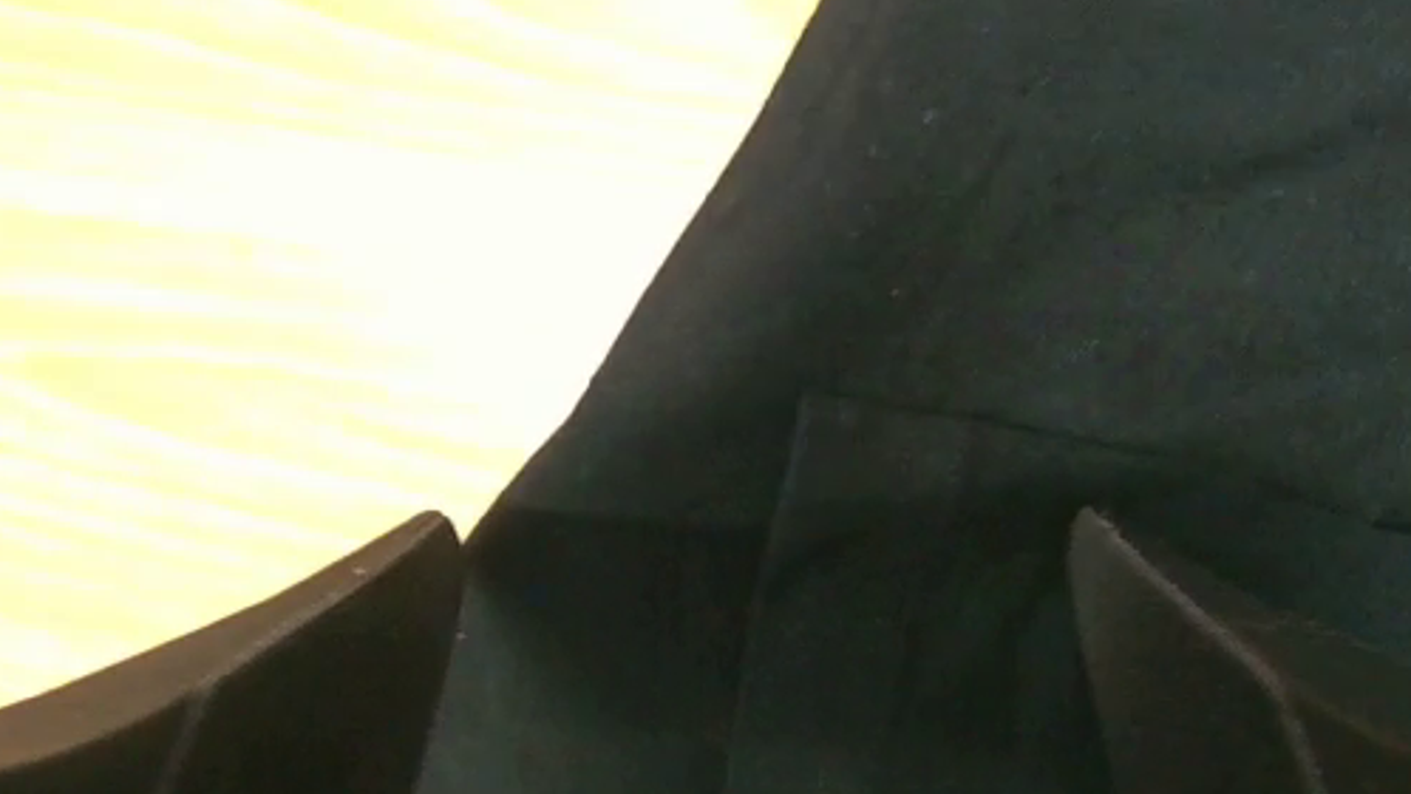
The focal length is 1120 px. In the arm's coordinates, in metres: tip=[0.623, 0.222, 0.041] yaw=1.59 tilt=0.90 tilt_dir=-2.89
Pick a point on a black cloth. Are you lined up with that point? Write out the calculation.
Black cloth: at (1214, 168)
Spot straight below the gripper: (795, 518)
Gap right in the picture ≈ 0.059 m
Gap up in the picture ≈ 0.047 m
Picture right, in the arm's axes = (cos(yaw), sin(yaw)) = (cos(1.59), sin(1.59)) = (-0.019, 1.000)
Picture up, in the arm's axes = (-sin(yaw), cos(yaw)) = (-1.000, -0.019)
Move = gap right × picture right + gap up × picture up = 0.059 × (-0.019, 1.000) + 0.047 × (-1.000, -0.019) = (-0.048, 0.058) m
Goal = tip + move = (0.623, 0.222) + (-0.048, 0.058) = (0.575, 0.280) m
Distance to move = √((-0.048)² + 0.058²) = 0.075 m
Lined up (within 0.02 m)? 0.075 ≥ 0.02, so no
